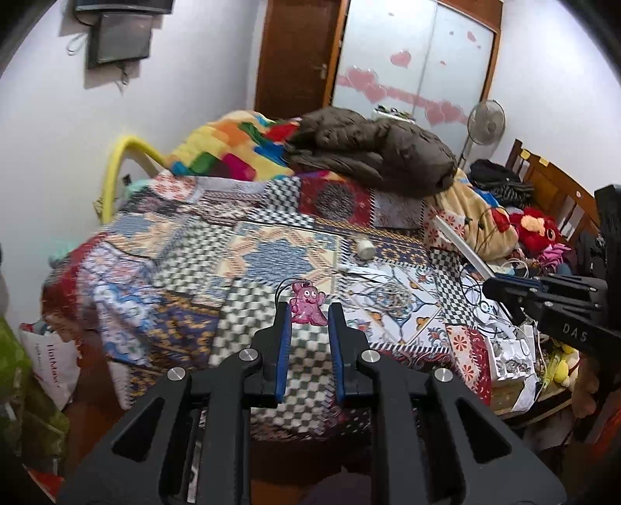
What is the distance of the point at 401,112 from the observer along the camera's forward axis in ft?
5.464

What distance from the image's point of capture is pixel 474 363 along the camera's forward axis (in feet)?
1.264

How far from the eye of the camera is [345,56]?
5.208 feet

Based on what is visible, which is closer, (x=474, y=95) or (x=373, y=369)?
(x=373, y=369)

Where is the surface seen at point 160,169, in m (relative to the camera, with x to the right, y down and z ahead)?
(-1.027, -0.552, 1.326)

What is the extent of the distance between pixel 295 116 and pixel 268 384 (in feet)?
9.868

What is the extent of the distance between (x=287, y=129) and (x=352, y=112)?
0.937ft

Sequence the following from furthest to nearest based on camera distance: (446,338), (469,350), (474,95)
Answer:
(474,95) → (469,350) → (446,338)

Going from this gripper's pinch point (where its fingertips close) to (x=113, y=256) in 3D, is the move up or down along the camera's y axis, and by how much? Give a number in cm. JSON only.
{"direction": "up", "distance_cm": 2.4}

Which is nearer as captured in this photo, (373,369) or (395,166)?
(373,369)

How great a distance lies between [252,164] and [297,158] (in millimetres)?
151

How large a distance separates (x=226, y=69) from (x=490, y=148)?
2588 millimetres

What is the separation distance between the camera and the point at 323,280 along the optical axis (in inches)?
17.10

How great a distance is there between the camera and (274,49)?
2.009 meters

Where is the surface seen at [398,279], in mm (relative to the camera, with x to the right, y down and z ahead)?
(176, 59, 457)

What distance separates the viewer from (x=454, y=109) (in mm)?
1732

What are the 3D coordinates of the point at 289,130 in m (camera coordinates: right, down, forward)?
(-0.091, -0.510, 0.921)

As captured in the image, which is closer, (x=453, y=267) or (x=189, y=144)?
(x=453, y=267)

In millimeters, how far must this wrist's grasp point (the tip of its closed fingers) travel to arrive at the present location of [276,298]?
268

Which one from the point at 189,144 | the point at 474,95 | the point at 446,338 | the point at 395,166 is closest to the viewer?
the point at 446,338

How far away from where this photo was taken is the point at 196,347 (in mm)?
315

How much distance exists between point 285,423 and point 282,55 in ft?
10.133

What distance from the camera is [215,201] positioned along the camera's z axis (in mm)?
680

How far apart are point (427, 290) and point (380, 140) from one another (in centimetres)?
41.2

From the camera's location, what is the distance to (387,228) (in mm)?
639

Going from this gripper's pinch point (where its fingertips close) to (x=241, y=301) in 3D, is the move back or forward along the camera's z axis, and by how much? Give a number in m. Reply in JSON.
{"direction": "forward", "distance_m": 0.244}

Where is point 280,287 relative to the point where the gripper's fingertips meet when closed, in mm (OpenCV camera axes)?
(-53, 30, 280)
